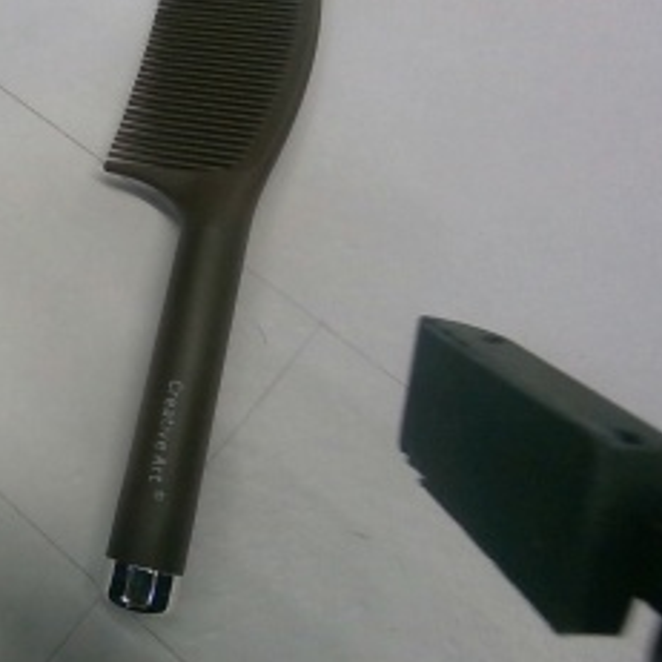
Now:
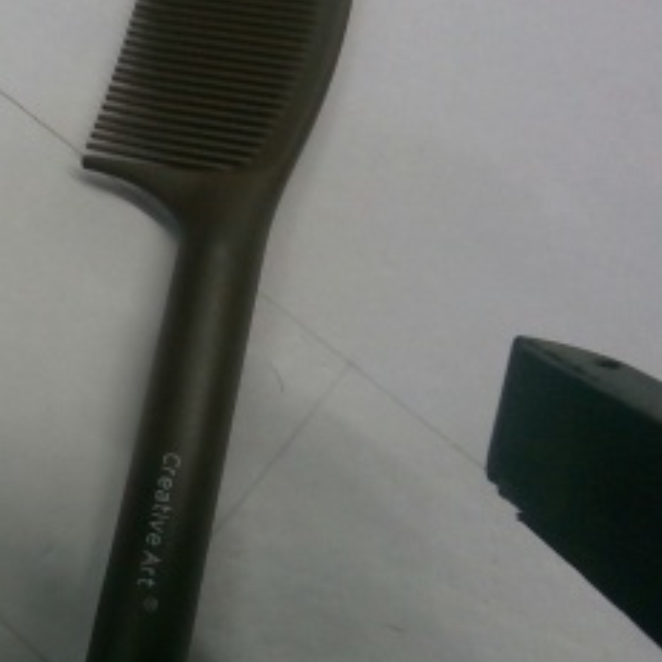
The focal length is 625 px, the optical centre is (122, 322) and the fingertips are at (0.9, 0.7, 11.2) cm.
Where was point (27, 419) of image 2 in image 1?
[61, 369]
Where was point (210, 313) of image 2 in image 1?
[205, 277]
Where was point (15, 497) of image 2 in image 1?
[51, 431]
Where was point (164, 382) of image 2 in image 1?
[170, 329]
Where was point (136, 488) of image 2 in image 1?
[147, 409]
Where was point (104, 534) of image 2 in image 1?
[121, 456]
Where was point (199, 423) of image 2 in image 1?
[197, 359]
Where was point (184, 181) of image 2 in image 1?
[185, 179]
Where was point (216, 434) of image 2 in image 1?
[211, 367]
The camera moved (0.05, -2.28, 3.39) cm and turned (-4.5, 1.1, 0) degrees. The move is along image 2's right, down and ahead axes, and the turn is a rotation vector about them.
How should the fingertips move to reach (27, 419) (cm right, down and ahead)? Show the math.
Same point in image 1: (61, 369)
Lens distortion: small
Without the rotation = (61, 369) rotated by (4.5, -1.1, 0) degrees = (49, 320)
Shift in y = 320 - 419 = -99 px
Pixels from centre = 320 - 322 = -2 px
Depth = (focal length · move down - pixels from centre · move ahead) / shift = (625 · (-2.28) - (-2) · 3.39) / (-99) = (-1425 - (-6.78)) / (-99) = -1418.22 / (-99) = 14.3 cm
Right of the camera = (x - centre x) · depth / focal length = (27 - 122) · 14.3 / 625 = -2.2 cm
Down from the camera = (y - centre y) · depth / focal length = (419 - 322) · 14.3 / 625 = 2.2 cm
From the fingertips = (right, down, depth) - fingertips = (-2.2, 2.2, 14.3) - (0.9, 0.7, 11.2) = (-3.1, 1.5, 3.1) cm
If I closed now, would that point be between the fingertips? no
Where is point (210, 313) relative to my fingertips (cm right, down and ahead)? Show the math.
Same point in image 1: (205, 277)
Lens distortion: small
Without the rotation = (205, 277) rotated by (4.5, -1.1, 0) degrees = (193, 227)
Shift in y = 227 - 313 = -86 px
Pixels from centre = 227 - 322 = -95 px
Depth = (focal length · move down - pixels from centre · move ahead) / shift = (625 · (-2.28) - (-95) · 3.39) / (-86) = (-1425 - (-322.05)) / (-86) = -1102.95 / (-86) = 12.8 cm
Right of the camera = (x - centre x) · depth / focal length = (210 - 122) · 12.8 / 625 = 1.8 cm
Down from the camera = (y - centre y) · depth / focal length = (313 - 322) · 12.8 / 625 = -0.2 cm
From the fingertips = (right, down, depth) - fingertips = (1.8, -0.2, 12.8) - (0.9, 0.7, 11.2) = (0.9, -0.9, 1.6) cm
If I closed now, would that point be between the fingertips? no
